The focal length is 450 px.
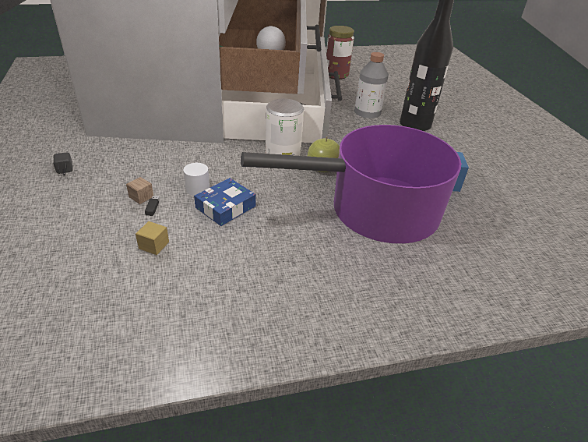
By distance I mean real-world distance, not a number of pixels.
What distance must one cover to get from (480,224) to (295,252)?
0.341m

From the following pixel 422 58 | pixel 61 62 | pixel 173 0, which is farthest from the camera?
pixel 61 62

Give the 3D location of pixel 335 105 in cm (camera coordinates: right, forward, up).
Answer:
(10.4, 115.1, 29.1)

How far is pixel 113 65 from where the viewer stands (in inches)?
34.39

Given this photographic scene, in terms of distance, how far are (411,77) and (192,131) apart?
0.497 m

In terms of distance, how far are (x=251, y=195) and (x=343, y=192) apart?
0.160 metres

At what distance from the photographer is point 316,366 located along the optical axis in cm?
56.8

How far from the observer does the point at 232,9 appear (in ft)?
3.051

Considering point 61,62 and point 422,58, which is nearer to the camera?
point 422,58

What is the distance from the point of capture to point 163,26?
0.827 m

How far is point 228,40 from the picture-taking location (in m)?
1.131

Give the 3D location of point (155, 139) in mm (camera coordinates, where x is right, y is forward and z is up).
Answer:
(-298, 974, 176)

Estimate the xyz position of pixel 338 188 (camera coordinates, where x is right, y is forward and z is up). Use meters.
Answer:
(0.076, 0.781, 0.056)

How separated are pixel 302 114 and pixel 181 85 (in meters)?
0.248

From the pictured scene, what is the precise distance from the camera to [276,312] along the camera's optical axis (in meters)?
0.630

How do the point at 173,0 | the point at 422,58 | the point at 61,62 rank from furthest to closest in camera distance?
the point at 61,62
the point at 422,58
the point at 173,0

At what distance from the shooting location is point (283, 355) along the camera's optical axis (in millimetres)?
578

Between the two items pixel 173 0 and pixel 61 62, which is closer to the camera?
pixel 173 0

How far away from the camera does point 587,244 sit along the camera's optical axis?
2.571 feet

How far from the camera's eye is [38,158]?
0.894 m

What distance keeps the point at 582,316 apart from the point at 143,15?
2.843ft

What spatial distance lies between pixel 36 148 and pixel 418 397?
1307mm
